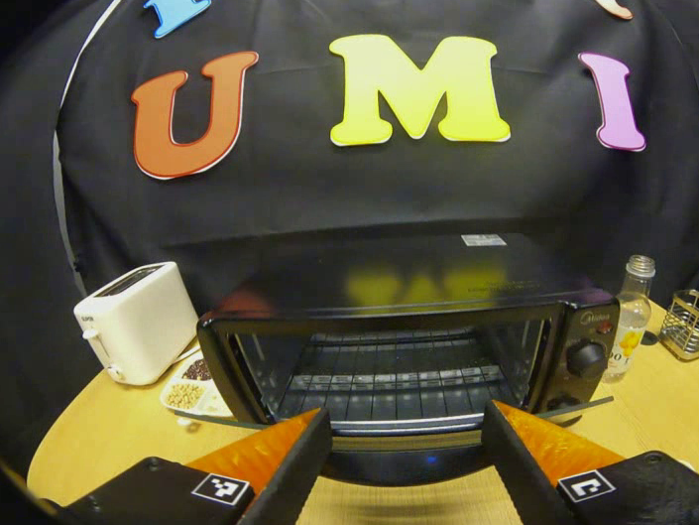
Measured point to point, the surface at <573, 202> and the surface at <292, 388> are 607 millimetres apart.
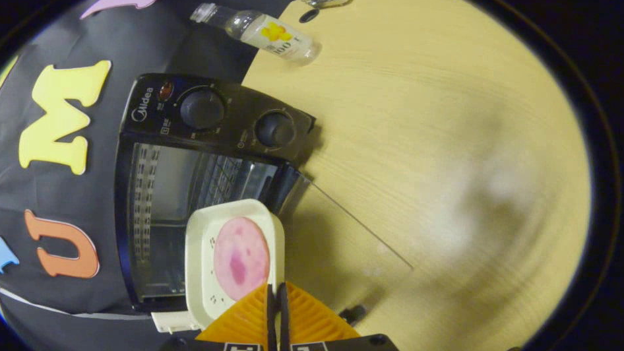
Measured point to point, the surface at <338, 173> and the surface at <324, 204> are 41 millimetres apart.
